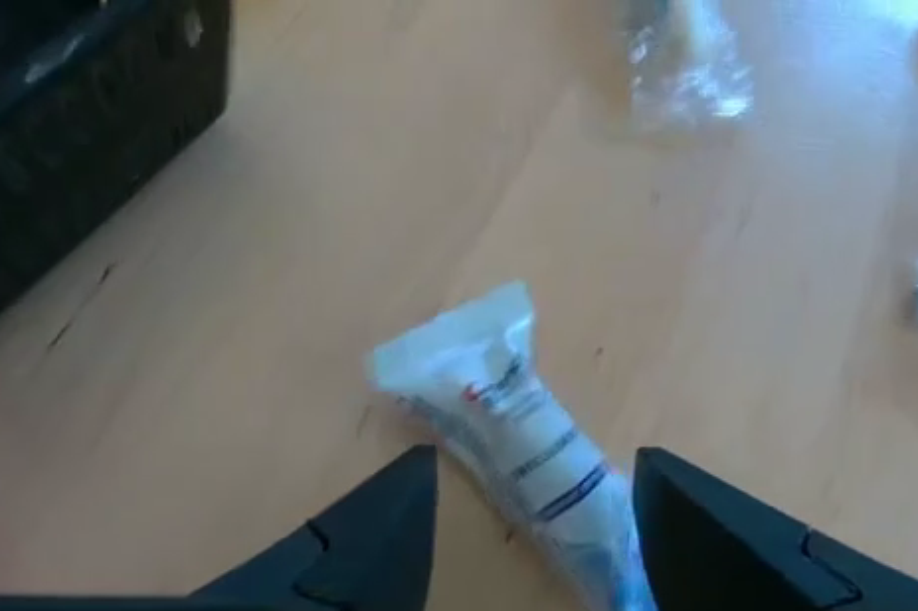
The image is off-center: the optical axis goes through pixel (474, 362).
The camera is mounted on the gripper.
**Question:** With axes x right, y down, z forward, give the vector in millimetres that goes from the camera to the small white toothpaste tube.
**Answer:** -4, 1, 122

